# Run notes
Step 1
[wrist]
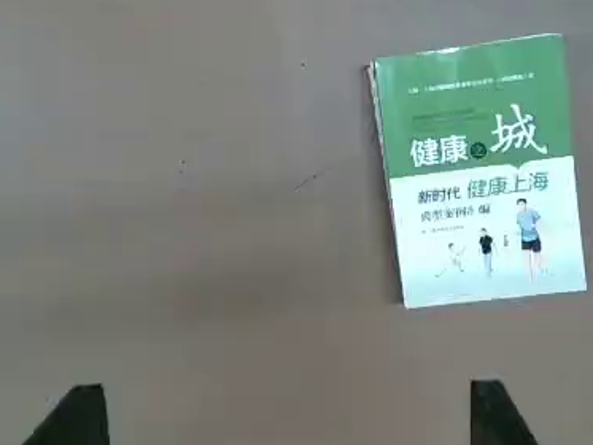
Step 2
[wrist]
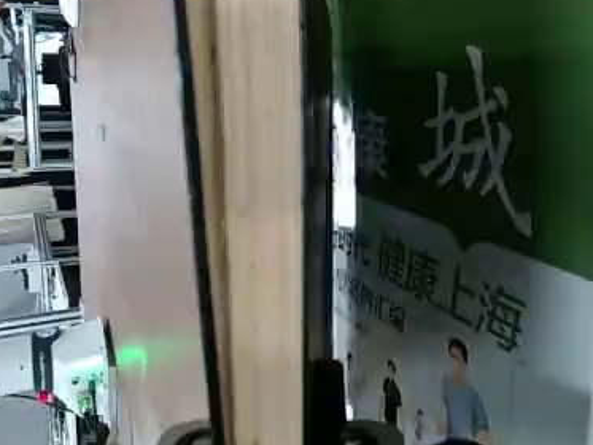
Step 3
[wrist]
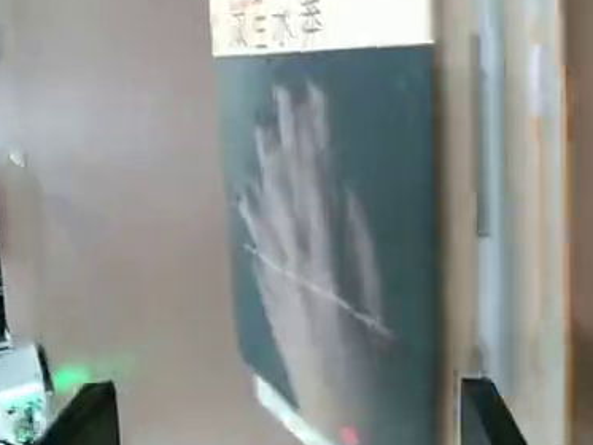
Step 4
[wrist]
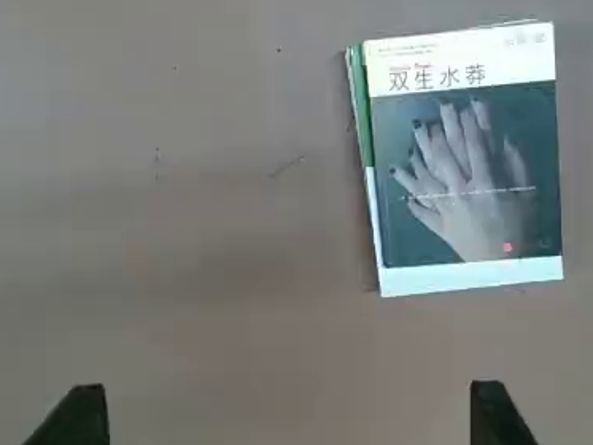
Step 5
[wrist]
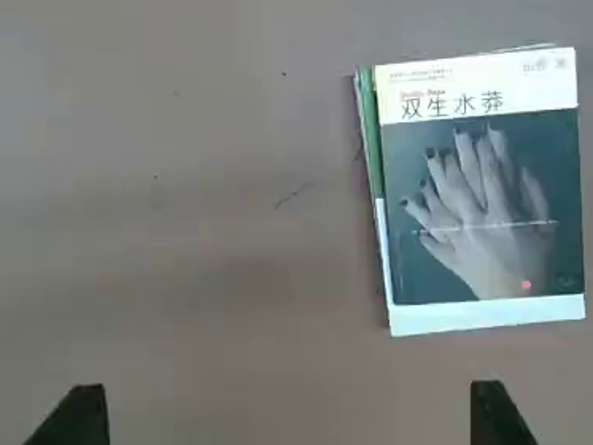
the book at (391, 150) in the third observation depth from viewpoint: 18.9 centimeters
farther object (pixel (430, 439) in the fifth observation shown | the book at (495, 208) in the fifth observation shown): Pixel (430, 439) in the fifth observation shown
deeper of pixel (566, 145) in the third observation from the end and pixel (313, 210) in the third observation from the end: Pixel (313, 210) in the third observation from the end
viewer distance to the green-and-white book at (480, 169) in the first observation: 56.5 centimeters
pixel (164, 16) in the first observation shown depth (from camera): 60.3 centimeters
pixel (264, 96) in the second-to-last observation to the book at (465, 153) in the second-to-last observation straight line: 20.1 centimeters
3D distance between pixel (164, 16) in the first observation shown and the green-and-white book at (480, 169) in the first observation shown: 34.3 centimeters
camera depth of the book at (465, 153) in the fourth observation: 54.6 centimeters
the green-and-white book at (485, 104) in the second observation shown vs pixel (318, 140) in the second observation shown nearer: Pixel (318, 140) in the second observation shown
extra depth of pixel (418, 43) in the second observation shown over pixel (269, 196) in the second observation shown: 11.1 centimeters
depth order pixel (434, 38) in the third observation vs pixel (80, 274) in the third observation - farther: Pixel (80, 274) in the third observation
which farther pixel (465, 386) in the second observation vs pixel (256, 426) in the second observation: Pixel (465, 386) in the second observation
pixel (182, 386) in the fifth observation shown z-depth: 62.6 centimeters
